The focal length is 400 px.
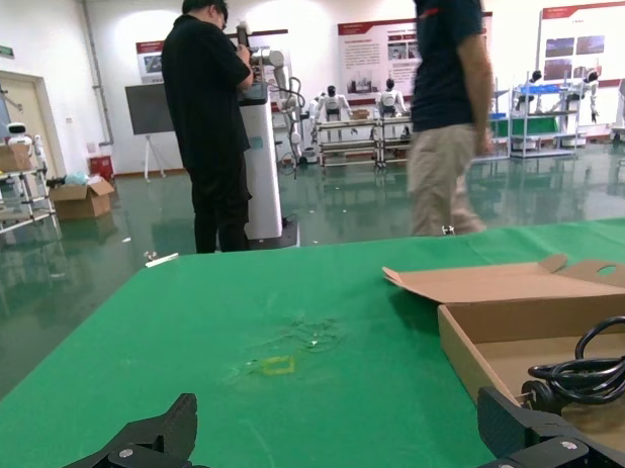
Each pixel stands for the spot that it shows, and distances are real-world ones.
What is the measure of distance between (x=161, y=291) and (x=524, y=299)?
0.562 m

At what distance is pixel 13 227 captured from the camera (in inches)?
168.55

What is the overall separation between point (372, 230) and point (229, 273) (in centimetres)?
270.4

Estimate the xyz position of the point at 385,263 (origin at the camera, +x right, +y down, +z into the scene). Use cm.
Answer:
(13.8, 5.5, 75.1)

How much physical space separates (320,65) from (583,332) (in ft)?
21.410

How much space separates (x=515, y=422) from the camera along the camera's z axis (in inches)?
5.36

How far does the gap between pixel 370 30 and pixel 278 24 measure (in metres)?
1.455

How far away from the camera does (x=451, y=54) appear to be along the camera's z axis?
148.2 centimetres

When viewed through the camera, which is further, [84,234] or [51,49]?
[51,49]

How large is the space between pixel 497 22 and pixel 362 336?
713.8 cm

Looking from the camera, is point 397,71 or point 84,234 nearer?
point 84,234

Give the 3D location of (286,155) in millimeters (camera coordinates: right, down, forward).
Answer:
(-387, -1177, 5917)

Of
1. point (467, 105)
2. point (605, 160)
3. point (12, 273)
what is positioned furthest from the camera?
point (605, 160)

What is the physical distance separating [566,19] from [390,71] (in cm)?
271.7

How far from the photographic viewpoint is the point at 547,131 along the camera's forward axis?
18.622ft

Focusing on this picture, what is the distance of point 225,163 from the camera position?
1.984 meters

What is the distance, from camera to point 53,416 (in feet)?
1.378

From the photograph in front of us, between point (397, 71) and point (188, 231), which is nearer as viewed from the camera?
point (188, 231)

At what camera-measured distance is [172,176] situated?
21.604ft

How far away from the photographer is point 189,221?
4217 millimetres

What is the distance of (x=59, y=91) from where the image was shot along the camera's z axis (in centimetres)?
585.5

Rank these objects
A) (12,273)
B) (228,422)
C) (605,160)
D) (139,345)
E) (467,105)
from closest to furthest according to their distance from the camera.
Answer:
1. (228,422)
2. (139,345)
3. (467,105)
4. (12,273)
5. (605,160)

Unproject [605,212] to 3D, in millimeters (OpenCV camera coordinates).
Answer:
(2505, -182, 3401)
